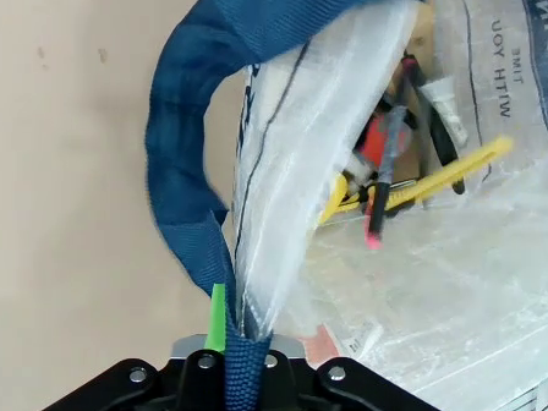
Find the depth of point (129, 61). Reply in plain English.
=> Somewhere near 14.5 inches.
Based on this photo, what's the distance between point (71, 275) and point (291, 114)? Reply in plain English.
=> Estimated: 13.9 inches.
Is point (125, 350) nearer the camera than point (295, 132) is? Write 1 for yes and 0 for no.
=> 0
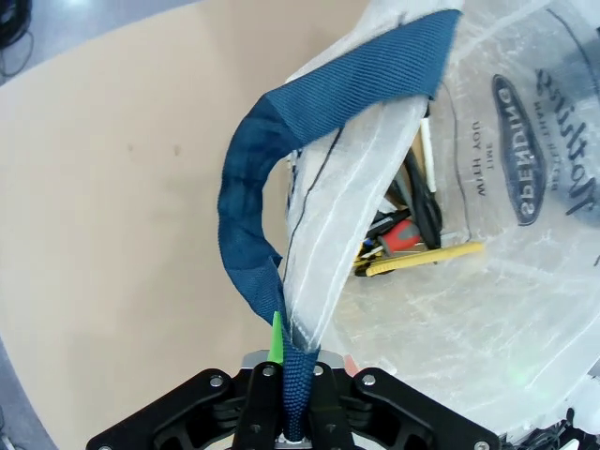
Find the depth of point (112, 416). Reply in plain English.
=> Somewhere near 15.4 inches.
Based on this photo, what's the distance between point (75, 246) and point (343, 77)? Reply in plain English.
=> Estimated: 16.0 inches.
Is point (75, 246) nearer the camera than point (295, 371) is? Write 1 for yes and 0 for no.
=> 0
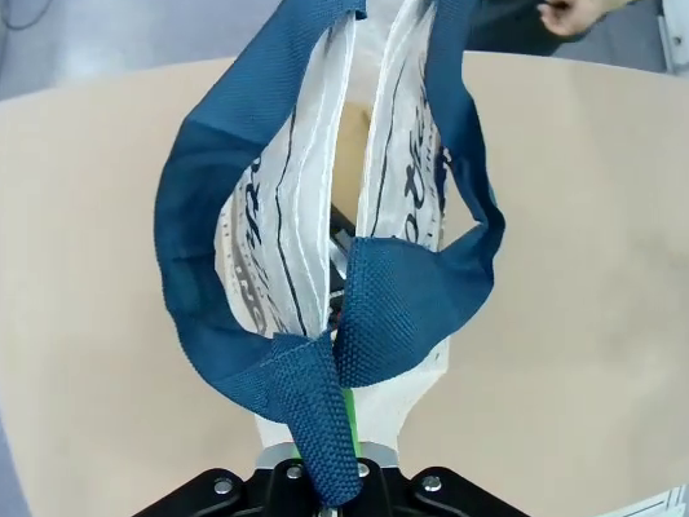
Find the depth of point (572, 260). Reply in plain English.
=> Somewhere near 19.9 inches.
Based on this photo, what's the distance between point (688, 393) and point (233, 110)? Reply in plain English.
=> Estimated: 28.2 inches.
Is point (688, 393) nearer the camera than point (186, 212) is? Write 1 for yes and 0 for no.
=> 0
